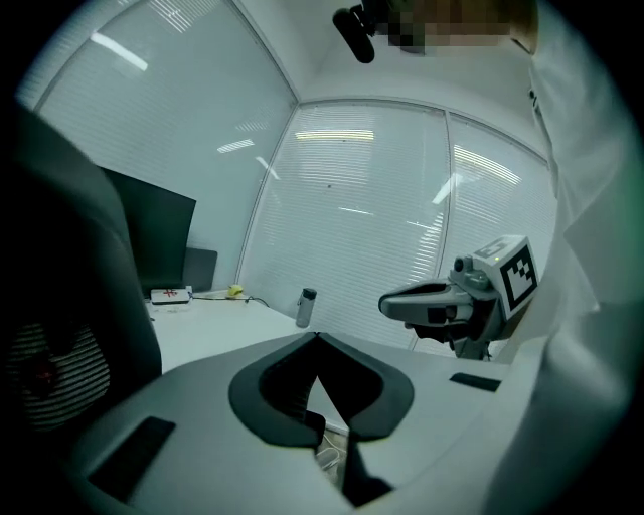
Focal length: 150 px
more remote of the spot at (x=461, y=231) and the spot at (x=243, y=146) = spot at (x=243, y=146)
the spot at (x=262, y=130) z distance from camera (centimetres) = 82
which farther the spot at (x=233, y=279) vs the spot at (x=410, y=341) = spot at (x=233, y=279)
